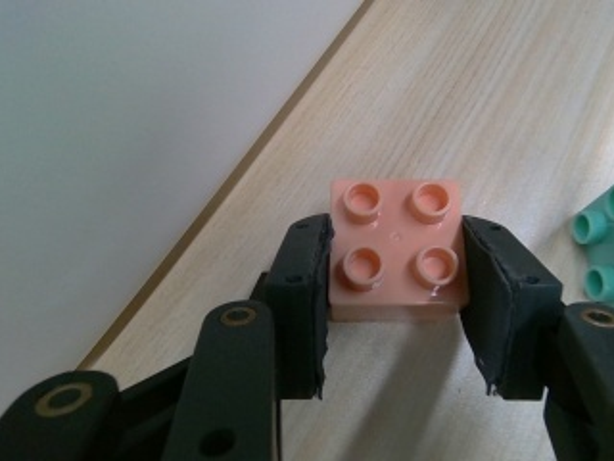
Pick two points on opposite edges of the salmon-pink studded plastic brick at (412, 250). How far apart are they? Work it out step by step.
Physical size ≈ 2.7 cm
Edge pixels: (332, 250), (463, 250)
Size in the image = 463 - 332 = 131 px
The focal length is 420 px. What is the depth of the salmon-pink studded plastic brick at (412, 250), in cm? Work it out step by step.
Distance = focal length × physical size / size in the image = 420 × 2.7 / 131 = 8.7 cm
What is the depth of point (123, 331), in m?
0.107
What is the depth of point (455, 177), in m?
0.128
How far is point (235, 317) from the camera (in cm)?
6.8
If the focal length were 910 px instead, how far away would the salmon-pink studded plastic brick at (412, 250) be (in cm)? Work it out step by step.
Distance = focal length × physical size / size in the image = 910 × 2.7 / 131 = 18.8 cm
